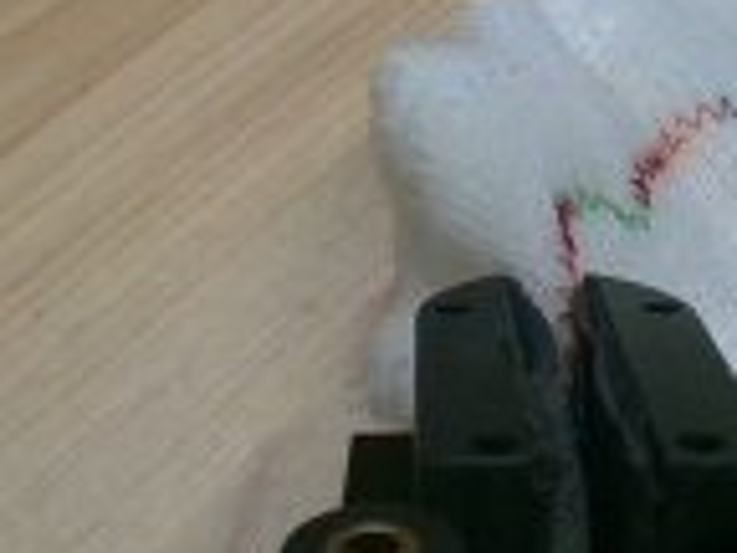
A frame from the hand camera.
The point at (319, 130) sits 15.0 cm from the camera.
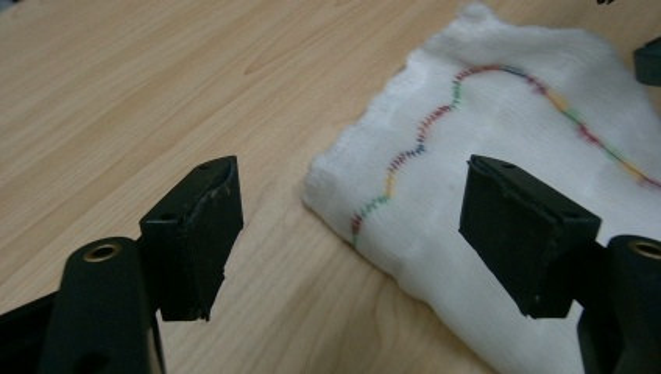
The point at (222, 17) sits 22.0 cm from the camera.
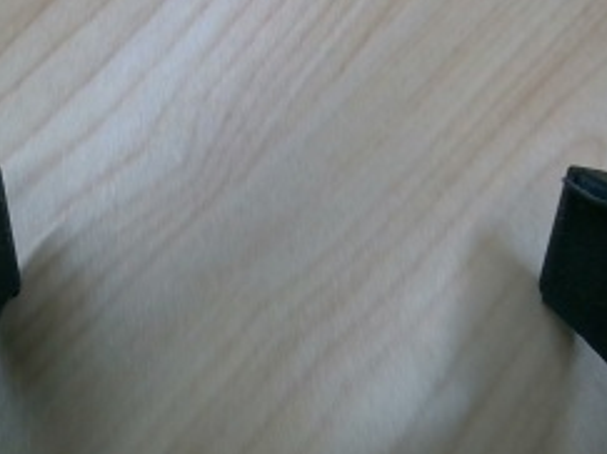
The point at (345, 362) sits 9.3 cm from the camera.
